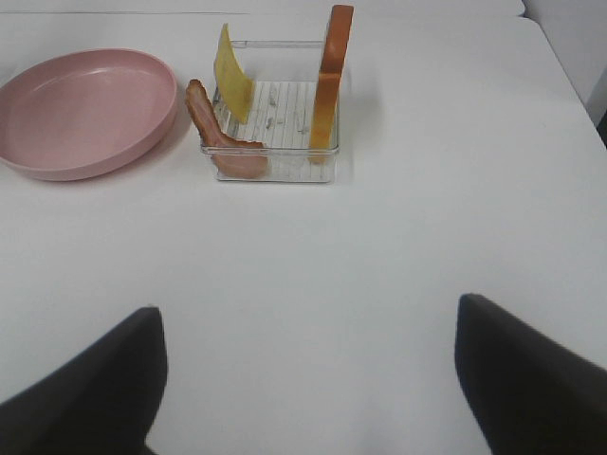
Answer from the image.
Work out whether point [494, 167] or point [72, 62] is the more distant one.
Point [72, 62].
distance from camera to point [105, 406] (cm)? A rough figure will do.
Approx. 9 cm.
Depth reading at point [54, 85] (cm)? A rough figure will do.
Approx. 57 cm.
point [210, 130] further from lens than point [80, 331]
Yes.
So how far away from us is point [505, 399] in this picture (cm)? A rough figure will do.
Approx. 10 cm.
Checking: how far is point [54, 85] from point [105, 406] (cm)? A rough figure will do.
Approx. 58 cm.
